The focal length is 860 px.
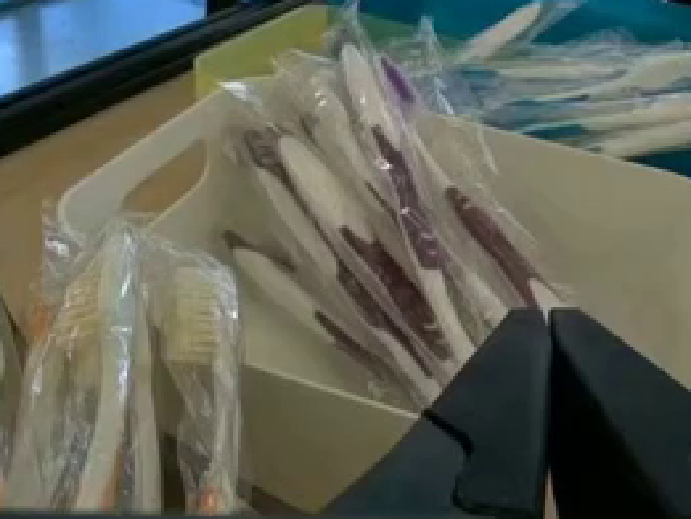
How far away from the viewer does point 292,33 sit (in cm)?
45.9

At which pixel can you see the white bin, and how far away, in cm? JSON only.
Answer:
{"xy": [679, 308], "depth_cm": 30.4}

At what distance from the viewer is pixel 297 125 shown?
0.335m

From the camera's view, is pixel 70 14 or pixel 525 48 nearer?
pixel 525 48

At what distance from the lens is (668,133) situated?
1.084 ft

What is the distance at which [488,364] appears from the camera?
0.086m

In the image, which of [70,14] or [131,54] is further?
[70,14]

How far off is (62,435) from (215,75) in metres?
0.238

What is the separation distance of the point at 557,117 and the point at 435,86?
6.3cm

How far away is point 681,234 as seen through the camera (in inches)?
12.01

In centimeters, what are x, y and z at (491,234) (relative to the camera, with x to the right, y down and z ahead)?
(5.1, -0.9, 29.3)

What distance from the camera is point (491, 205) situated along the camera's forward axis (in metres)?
0.305

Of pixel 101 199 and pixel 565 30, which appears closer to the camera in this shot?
pixel 101 199

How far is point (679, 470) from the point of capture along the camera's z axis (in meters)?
0.064

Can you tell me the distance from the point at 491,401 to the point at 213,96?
0.888 ft

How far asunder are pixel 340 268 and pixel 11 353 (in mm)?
121

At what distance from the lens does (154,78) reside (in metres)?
0.523

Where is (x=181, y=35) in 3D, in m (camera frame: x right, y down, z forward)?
(-0.102, -0.142, 0.551)
